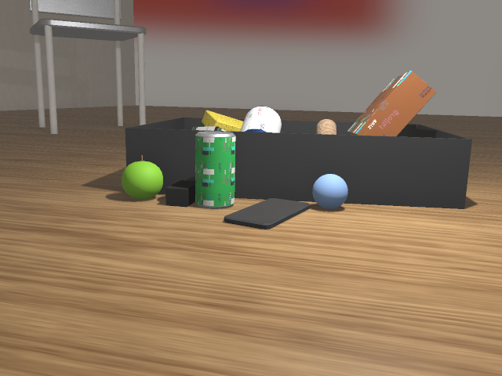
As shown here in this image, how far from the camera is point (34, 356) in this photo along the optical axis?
1.120ft

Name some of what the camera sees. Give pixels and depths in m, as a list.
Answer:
- box (394,106): 0.938 m
- phone (267,213): 0.728 m

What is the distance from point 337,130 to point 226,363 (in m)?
0.940

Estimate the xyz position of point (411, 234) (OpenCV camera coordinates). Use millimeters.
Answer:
(222, 65, 663)

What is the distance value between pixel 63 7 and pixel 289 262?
219.0 centimetres

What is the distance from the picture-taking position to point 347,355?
0.353m

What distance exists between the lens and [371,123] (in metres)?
0.947

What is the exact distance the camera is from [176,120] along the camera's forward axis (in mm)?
1175

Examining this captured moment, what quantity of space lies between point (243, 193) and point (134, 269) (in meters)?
0.375

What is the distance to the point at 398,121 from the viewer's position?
94.1 cm

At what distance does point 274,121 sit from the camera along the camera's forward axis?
89.7cm

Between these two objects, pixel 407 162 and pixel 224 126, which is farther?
pixel 224 126

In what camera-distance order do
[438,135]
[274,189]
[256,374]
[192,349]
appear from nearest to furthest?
[256,374], [192,349], [274,189], [438,135]

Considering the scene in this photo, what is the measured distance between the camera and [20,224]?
26.38 inches

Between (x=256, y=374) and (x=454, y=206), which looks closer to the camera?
(x=256, y=374)

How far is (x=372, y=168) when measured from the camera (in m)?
0.826

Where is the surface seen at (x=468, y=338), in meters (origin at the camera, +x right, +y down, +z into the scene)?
(0.173, 0.120, 0.382)

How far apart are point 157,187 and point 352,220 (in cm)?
33.3
